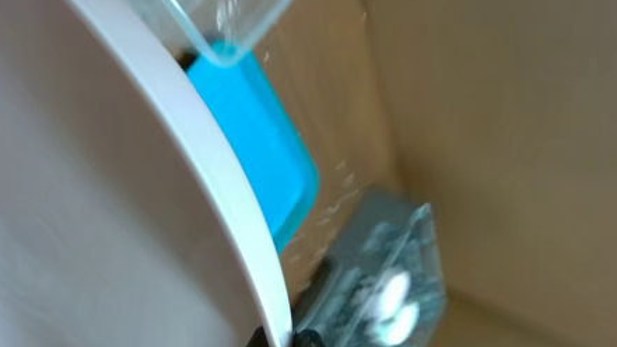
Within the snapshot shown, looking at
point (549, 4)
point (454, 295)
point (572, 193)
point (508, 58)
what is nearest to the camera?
point (549, 4)

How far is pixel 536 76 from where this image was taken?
0.565 m

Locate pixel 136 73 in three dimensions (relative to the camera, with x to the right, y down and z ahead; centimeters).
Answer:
(-2.6, -1.5, 6.6)

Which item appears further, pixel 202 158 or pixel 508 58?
pixel 508 58

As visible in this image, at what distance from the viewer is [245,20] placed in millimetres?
349

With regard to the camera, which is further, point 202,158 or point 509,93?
point 509,93

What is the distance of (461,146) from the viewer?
748 millimetres

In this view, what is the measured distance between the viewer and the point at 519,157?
69.0 cm

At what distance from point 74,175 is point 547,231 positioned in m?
0.823

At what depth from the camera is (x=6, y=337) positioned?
0.158 m

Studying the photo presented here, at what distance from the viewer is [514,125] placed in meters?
0.646

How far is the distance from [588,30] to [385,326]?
65.0 centimetres

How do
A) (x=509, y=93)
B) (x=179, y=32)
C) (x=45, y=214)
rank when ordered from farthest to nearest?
(x=509, y=93) > (x=179, y=32) > (x=45, y=214)

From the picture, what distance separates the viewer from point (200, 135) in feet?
0.234

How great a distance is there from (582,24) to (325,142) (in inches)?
13.16

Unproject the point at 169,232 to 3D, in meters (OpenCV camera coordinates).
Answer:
(-0.034, 0.014, 0.109)

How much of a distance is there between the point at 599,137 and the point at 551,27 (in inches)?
6.57

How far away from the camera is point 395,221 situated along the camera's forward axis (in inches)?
30.89

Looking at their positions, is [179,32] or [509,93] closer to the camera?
[179,32]

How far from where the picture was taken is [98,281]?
0.425ft

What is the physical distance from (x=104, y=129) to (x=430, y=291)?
109.4cm

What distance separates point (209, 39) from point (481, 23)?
0.328m

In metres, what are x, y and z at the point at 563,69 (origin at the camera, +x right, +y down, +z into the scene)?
(0.291, -0.119, 0.536)
